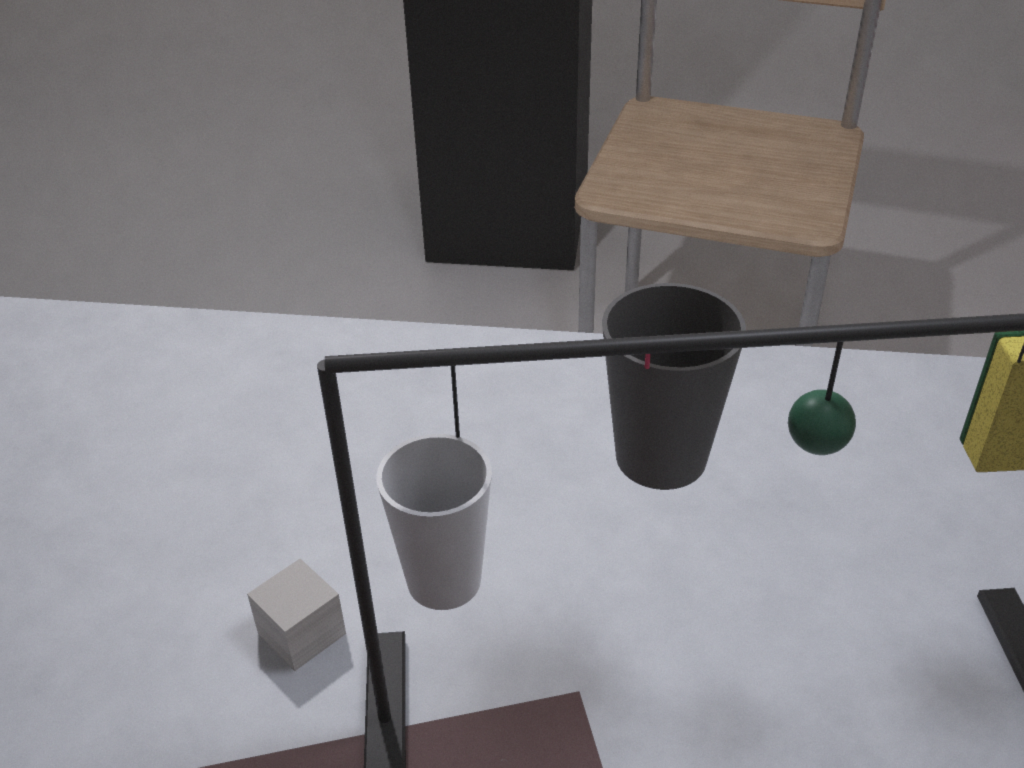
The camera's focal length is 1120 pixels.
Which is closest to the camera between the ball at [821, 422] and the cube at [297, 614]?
the ball
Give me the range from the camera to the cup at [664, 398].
65.1 cm
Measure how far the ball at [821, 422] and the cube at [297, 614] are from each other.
43.9 cm
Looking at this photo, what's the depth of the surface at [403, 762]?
81.7 cm
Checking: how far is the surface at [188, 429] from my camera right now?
111.3 cm
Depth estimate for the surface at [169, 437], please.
110.5 cm
